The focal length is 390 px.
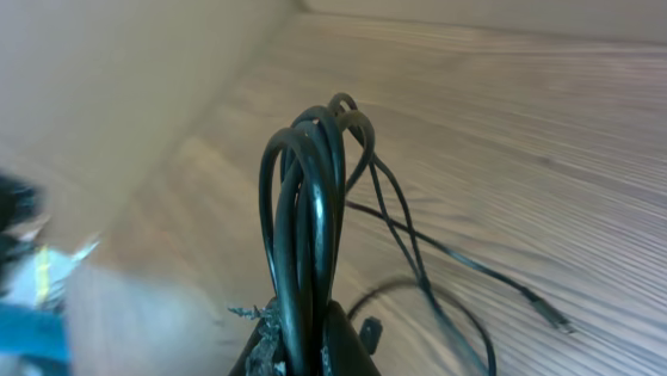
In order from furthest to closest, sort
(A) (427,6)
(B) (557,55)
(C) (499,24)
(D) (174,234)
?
1. (D) (174,234)
2. (A) (427,6)
3. (C) (499,24)
4. (B) (557,55)

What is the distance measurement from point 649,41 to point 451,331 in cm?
36.2

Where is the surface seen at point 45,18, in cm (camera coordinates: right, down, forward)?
(-50.2, -29.6, 63.9)

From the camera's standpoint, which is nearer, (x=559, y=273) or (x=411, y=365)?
(x=559, y=273)

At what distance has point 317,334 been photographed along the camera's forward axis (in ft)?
0.255

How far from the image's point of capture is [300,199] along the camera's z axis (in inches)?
3.50

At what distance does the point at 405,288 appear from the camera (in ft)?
1.330

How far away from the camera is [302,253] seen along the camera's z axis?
0.084 metres

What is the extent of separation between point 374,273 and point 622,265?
0.726 ft

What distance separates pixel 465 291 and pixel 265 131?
0.455 meters

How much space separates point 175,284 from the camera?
60.3cm

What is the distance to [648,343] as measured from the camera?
290 millimetres

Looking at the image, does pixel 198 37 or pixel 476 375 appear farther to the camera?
pixel 198 37

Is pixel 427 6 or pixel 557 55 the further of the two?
pixel 427 6

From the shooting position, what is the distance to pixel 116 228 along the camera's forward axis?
2.648 ft

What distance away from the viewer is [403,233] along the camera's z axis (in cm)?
44.0

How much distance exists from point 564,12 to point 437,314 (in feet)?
1.210

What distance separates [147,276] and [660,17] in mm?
765

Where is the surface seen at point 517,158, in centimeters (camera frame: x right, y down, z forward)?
(19.4, -3.2, 41.7)

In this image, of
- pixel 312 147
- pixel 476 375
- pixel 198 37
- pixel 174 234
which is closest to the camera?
pixel 312 147

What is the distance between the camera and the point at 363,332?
40.4 cm

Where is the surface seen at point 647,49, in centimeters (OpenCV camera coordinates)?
(32.2, -14.3, 40.5)
